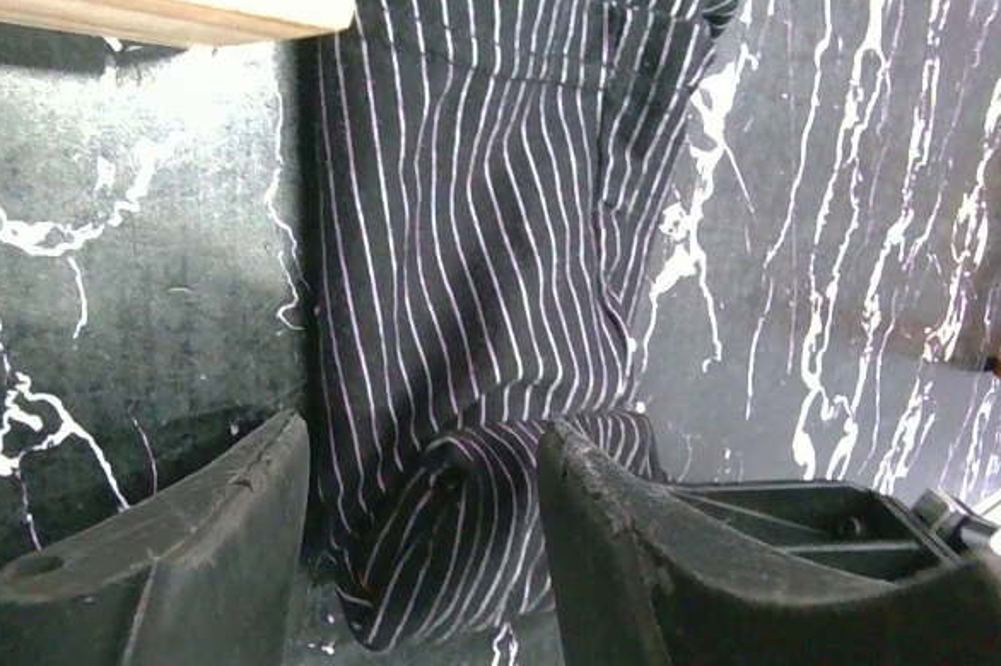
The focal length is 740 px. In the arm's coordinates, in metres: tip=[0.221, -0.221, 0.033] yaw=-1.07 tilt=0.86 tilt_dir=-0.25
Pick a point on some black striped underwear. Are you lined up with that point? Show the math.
Black striped underwear: at (516, 64)
Spot straight below the gripper: (385, 415)
Offset right in the image ≈ 0.037 m
Offset up in the image ≈ 0.072 m
Image right, in the arm's axes = (cos(yaw), sin(yaw)) = (cos(-1.07), sin(-1.07)) = (0.480, -0.877)
Image up, in the arm's axes = (-sin(yaw), cos(yaw)) = (0.877, 0.480)
Move = offset right · image right + offset up · image up = 0.037 · (0.480, -0.877) + 0.072 · (0.877, 0.480) = (0.081, 0.002) m
Goal = tip + move = (0.221, -0.221) + (0.081, 0.002) = (0.302, -0.219) m
Distance to move = √(0.081² + 0.002²) = 0.081 m
Lined up (within 0.02 m)? 0.081 ≥ 0.02, so no
